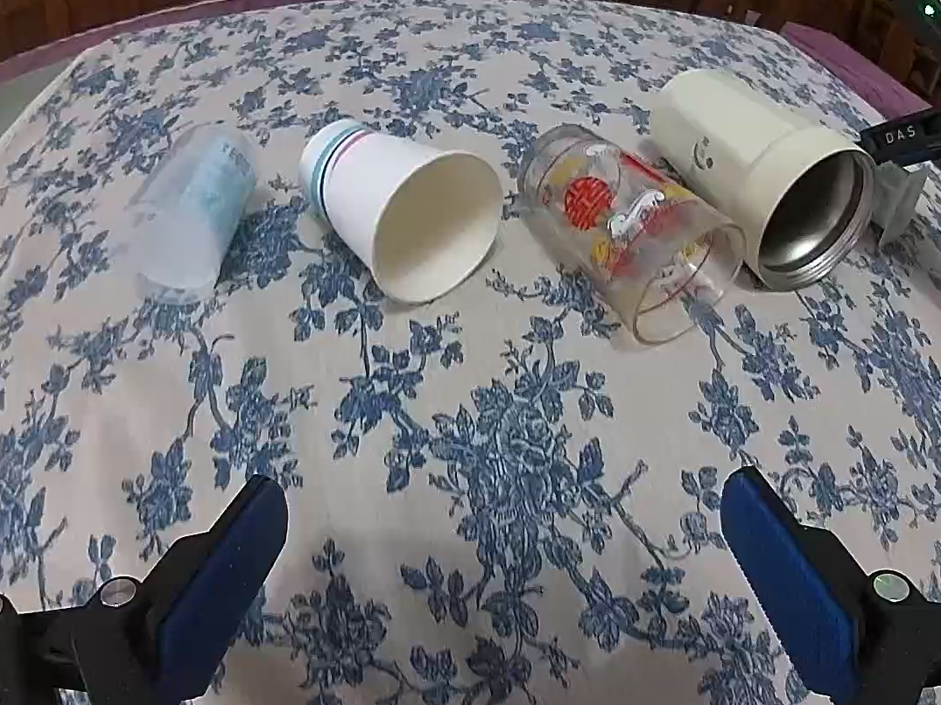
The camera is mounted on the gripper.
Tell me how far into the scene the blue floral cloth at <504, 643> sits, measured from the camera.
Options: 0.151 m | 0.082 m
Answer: 0.151 m
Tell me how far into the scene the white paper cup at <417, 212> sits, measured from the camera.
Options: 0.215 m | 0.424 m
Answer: 0.215 m
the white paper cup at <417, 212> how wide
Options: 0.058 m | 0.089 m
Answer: 0.058 m
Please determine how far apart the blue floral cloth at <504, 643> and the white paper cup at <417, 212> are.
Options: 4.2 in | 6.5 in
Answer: 6.5 in
